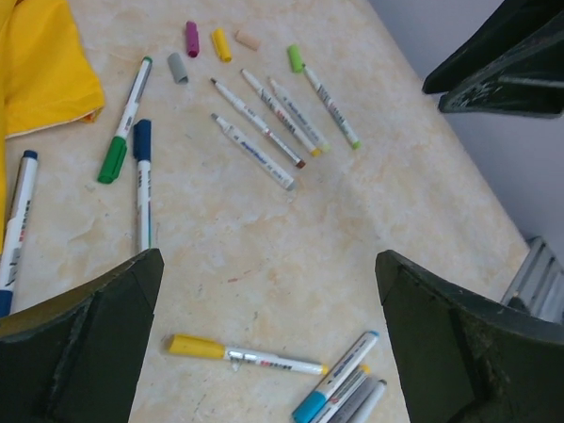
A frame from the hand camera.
Robot, how far are your fingertips from the yellow shirt at 29,80, in cm? Answer: 24 centimetres
Is the yellow cap at 184,344 left or right of the gripper, and by how much, in cm? Answer: left by 6 centimetres
Would the purple cap at 192,41 remain out ahead of the end effector after it moves 10 centimetres forward? Yes or no? Answer: yes
is the grey cap at 178,70 on the gripper's right side
Yes or no? Answer: no
In a straight line, how far is the green-capped pen at 113,162 from the fingertips, in cm? Answer: 19 centimetres
